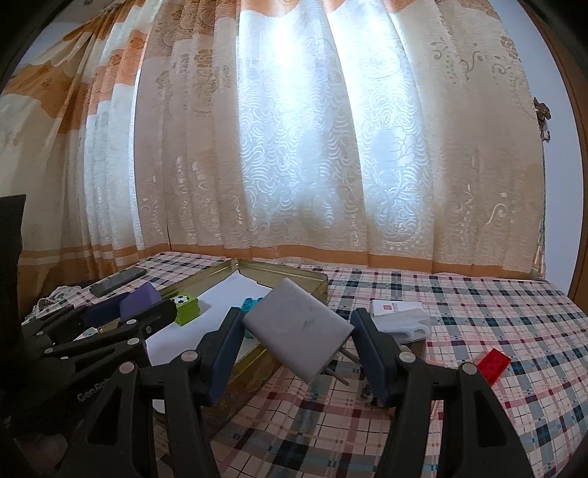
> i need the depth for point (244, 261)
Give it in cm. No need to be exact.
I'd estimate 42 cm.
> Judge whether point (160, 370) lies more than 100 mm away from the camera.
no
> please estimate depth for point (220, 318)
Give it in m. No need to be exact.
0.31 m.
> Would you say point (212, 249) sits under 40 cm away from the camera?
no
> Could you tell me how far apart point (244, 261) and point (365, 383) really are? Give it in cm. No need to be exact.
Roughly 31 cm in a straight line.
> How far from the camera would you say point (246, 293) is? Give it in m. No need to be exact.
About 0.38 m from the camera.
